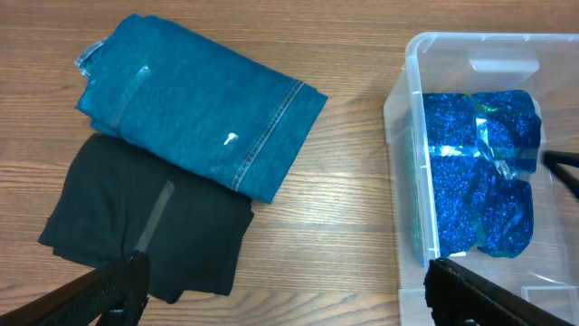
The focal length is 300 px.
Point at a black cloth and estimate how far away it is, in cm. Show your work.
Position in the image: (119, 177)
Endpoints: (63, 186), (236, 260)
Apparent span = √((236 - 63)² + (260 - 186)²) = 188 px
Physical span ≈ 23.8 cm
Depth = focal length · physical span / apparent span = 300 · 23.8 / 188 = 38.0 cm
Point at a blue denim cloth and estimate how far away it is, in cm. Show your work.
Position in the image: (220, 114)
Endpoints: (84, 53), (298, 151)
Apparent span = √((298 - 84)² + (151 - 53)²) = 235 px
Physical span ≈ 31.1 cm
Depth = focal length · physical span / apparent span = 300 · 31.1 / 235 = 39.7 cm
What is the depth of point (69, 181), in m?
0.369
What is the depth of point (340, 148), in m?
0.435
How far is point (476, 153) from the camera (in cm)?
37.0
